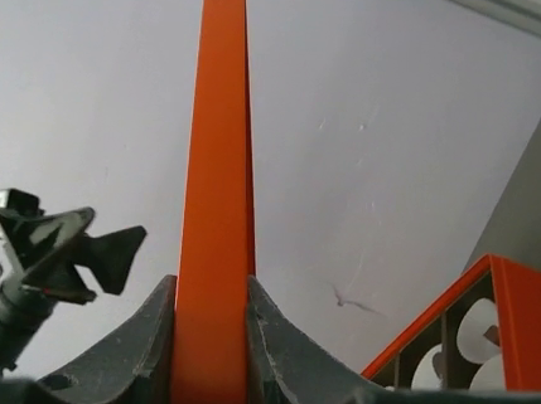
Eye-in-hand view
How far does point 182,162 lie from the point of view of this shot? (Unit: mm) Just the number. 746
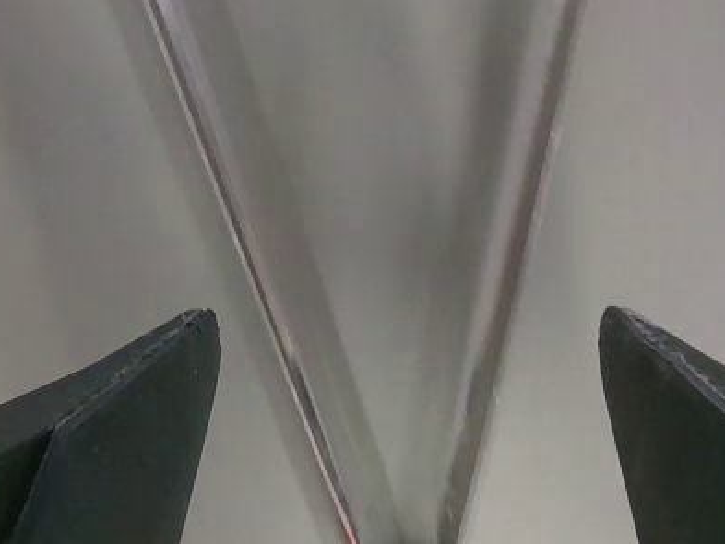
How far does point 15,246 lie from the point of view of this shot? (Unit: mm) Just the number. 184
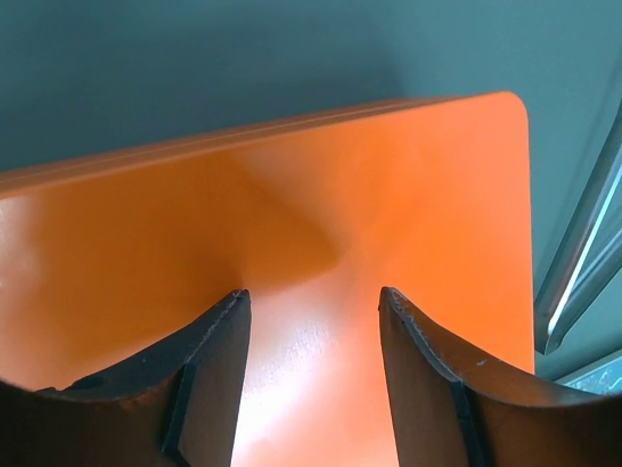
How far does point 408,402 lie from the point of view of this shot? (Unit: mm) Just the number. 102
